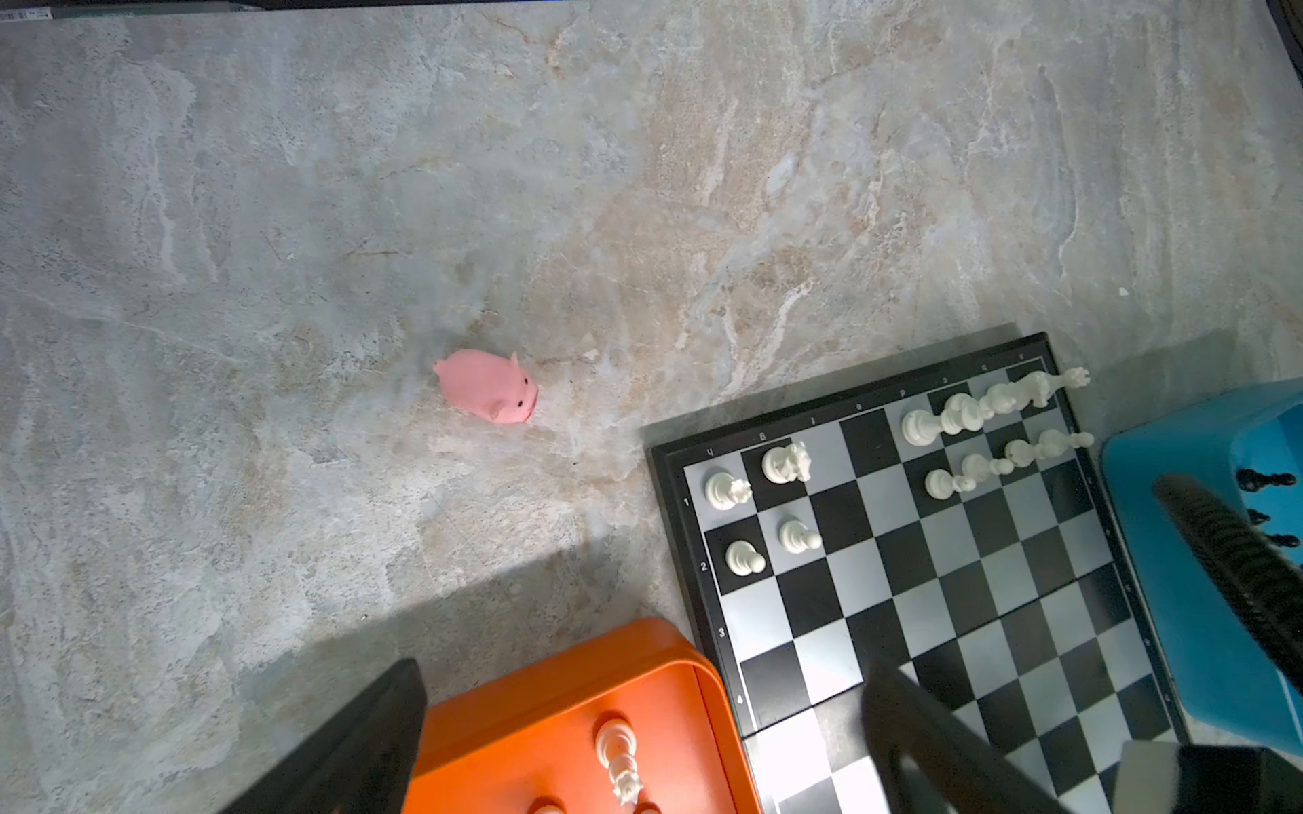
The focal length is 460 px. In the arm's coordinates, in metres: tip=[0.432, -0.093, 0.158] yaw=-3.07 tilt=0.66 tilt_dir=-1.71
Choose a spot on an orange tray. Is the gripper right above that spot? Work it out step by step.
Orange tray: pixel (536, 756)
Where the gripper would land: (591, 578)
Error right in the image: about -0.024 m
Error up in the image: about -0.075 m
Image right, in the arm's axes = (cos(yaw), sin(yaw)) = (cos(-3.07), sin(-3.07)) = (-0.997, -0.072)
Image up, in the arm's axes = (-sin(yaw), cos(yaw)) = (0.072, -0.997)
Move = error right * image right + error up * image up = -0.024 * (-0.997, -0.072) + (-0.075) * (0.072, -0.997) = (0.019, 0.077) m
New position = tip + move = (0.432, -0.093) + (0.019, 0.077) = (0.451, -0.016) m
Distance to move = sqrt(0.019^2 + 0.077^2) = 0.079 m
Lined up (within 0.02 m)? 0.079 >= 0.02, so no
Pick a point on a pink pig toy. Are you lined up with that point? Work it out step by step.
Pink pig toy: pixel (486, 385)
Where the gripper would land: (591, 578)
Error right in the image: about -0.053 m
Error up in the image: about 0.087 m
Image right, in the arm's axes = (cos(yaw), sin(yaw)) = (cos(-3.07), sin(-3.07)) = (-0.997, -0.072)
Image up, in the arm's axes = (-sin(yaw), cos(yaw)) = (0.072, -0.997)
Move = error right * image right + error up * image up = -0.053 * (-0.997, -0.072) + 0.087 * (0.072, -0.997) = (0.059, -0.083) m
New position = tip + move = (0.432, -0.093) + (0.059, -0.083) = (0.491, -0.176) m
Distance to move = sqrt(0.059^2 + (-0.083)^2) = 0.102 m
Lined up (within 0.02 m)? 0.102 >= 0.02, so no
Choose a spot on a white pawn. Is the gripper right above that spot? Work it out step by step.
White pawn: pixel (798, 538)
Where the gripper would land: (591, 578)
Error right in the image: about 0.105 m
Error up in the image: about 0.019 m
Image right, in the arm's axes = (cos(yaw), sin(yaw)) = (cos(-3.07), sin(-3.07)) = (-0.997, -0.072)
Image up, in the arm's axes = (-sin(yaw), cos(yaw)) = (0.072, -0.997)
Move = error right * image right + error up * image up = 0.105 * (-0.997, -0.072) + 0.019 * (0.072, -0.997) = (-0.103, -0.027) m
New position = tip + move = (0.432, -0.093) + (-0.103, -0.027) = (0.329, -0.120) m
Distance to move = sqrt((-0.103)^2 + (-0.027)^2) = 0.106 m
Lined up (within 0.02 m)? 0.106 >= 0.02, so no
